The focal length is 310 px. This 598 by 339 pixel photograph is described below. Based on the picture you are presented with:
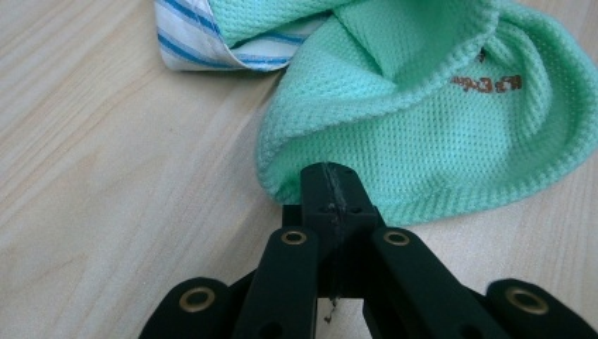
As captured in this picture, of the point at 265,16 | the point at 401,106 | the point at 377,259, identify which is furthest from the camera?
the point at 265,16

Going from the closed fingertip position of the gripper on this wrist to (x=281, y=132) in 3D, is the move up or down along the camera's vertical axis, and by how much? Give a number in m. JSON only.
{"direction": "up", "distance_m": 0.019}

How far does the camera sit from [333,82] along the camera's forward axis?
9.8 centimetres

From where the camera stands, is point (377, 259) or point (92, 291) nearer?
point (377, 259)

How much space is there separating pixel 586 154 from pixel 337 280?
0.12m

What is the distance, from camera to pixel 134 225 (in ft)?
0.35

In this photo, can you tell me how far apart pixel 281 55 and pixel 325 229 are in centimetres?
7.9

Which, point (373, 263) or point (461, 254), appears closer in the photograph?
point (373, 263)

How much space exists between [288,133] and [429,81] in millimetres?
48

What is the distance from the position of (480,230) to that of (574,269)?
3.7 centimetres

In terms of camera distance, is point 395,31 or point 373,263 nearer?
point 373,263

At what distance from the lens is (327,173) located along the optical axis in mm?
92

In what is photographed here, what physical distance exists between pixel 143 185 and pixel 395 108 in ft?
0.30

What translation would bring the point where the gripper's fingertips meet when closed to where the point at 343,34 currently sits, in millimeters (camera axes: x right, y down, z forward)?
(7, -58, 0)

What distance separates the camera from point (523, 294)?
0.06 m

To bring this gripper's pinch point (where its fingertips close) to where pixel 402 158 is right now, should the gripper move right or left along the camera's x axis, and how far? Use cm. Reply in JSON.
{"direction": "right", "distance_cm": 2.4}

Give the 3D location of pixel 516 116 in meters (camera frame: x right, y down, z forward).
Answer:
(0.093, -0.023, 0.129)

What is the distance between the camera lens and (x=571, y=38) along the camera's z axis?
0.413 feet

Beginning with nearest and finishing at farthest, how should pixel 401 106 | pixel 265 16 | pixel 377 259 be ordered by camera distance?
pixel 377 259
pixel 401 106
pixel 265 16

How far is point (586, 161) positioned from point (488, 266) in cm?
6.6

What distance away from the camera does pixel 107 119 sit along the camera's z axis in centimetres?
11.8

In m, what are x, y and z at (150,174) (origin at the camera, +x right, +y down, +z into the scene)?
(-0.055, 0.002, 0.113)

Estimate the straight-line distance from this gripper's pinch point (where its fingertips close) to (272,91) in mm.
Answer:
47

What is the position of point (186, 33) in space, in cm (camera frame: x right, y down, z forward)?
(-4.1, -5.0, 11.1)

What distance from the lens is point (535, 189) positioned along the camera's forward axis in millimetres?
118

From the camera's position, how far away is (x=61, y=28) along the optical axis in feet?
0.42

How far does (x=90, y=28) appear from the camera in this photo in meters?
0.13
